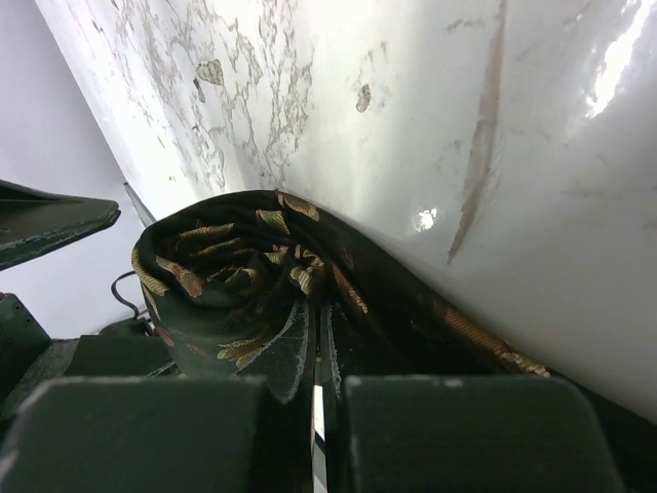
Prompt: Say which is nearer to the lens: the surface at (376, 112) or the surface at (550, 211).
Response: The surface at (550, 211).

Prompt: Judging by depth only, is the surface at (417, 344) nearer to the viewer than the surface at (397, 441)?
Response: Nope.

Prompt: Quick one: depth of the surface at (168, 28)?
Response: 16.0cm.

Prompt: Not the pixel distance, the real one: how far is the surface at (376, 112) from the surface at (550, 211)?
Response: 4.1cm.

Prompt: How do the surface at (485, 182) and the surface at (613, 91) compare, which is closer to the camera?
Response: The surface at (613, 91).

